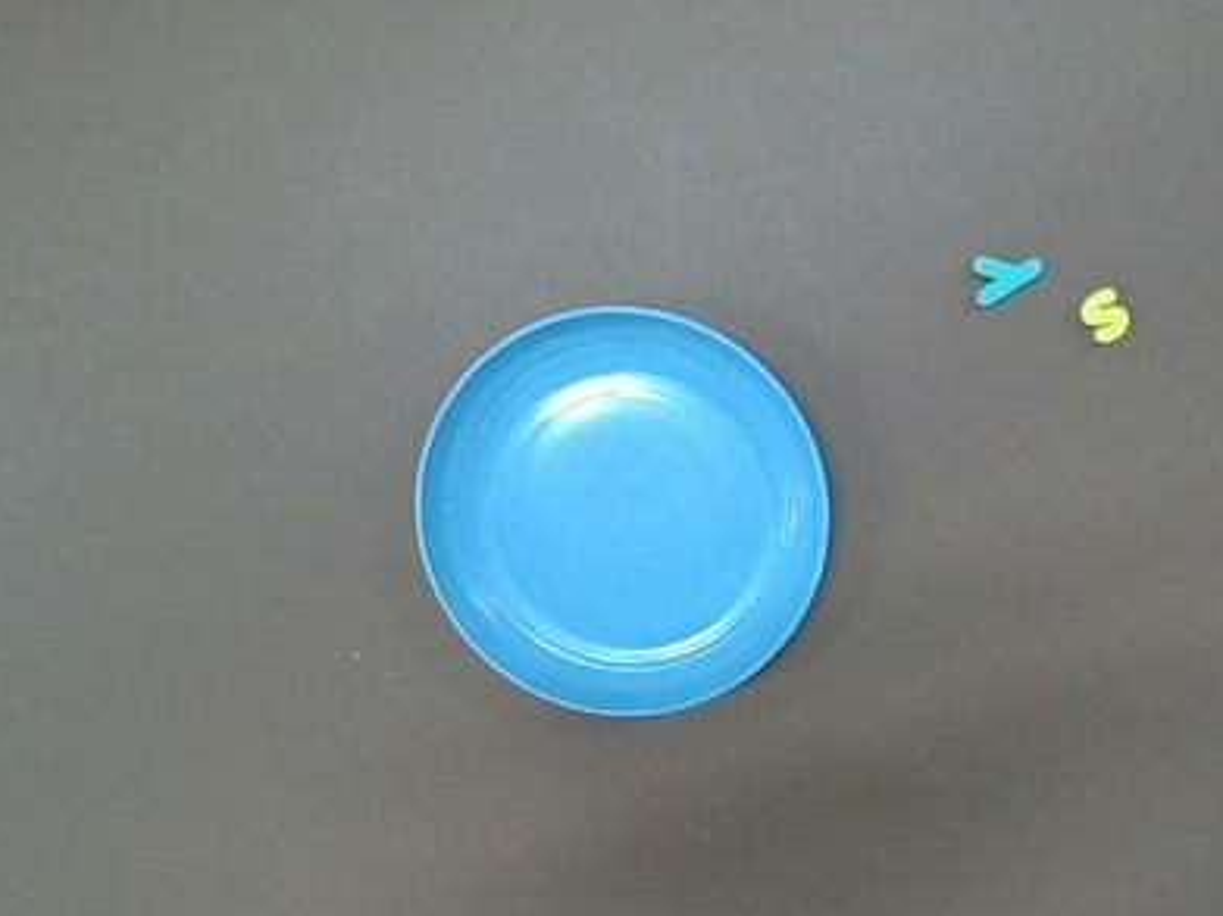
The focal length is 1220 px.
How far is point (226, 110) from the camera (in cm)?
55.7
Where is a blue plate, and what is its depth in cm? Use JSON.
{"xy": [627, 511], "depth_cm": 59.8}
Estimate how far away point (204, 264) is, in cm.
57.2
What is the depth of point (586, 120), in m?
0.56
